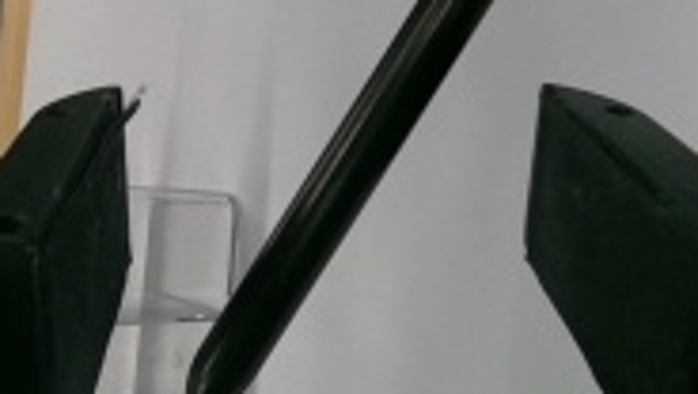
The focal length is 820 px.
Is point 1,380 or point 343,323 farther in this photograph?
point 343,323

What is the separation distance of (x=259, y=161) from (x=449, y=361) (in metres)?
0.099

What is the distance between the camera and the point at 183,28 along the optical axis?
323 millimetres

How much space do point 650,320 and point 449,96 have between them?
157 millimetres

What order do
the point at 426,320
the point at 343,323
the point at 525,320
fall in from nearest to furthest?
the point at 525,320 → the point at 426,320 → the point at 343,323

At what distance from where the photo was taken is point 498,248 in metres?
0.218

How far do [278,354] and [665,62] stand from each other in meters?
0.150

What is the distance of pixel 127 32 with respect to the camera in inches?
14.02

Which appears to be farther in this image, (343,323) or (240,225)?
(240,225)

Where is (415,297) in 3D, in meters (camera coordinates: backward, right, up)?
(-0.236, 0.017, -0.027)

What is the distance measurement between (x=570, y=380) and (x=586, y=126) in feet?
0.420

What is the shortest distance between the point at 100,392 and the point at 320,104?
0.114 metres

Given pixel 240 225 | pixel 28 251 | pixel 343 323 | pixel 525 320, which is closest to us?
pixel 28 251

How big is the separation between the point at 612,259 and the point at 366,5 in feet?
0.602

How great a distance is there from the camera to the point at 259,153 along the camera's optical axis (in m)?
0.286

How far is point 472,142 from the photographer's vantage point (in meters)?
0.224

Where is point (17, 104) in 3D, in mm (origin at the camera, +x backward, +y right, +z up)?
(-480, -203, 56)

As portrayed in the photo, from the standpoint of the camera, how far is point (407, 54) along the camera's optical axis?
0.094 meters

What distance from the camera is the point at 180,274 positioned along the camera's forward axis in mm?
275

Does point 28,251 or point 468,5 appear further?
point 468,5

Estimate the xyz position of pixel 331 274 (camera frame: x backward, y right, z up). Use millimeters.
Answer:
(-259, -6, -23)

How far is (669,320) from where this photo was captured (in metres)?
0.075

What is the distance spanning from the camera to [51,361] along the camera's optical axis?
7.1 cm
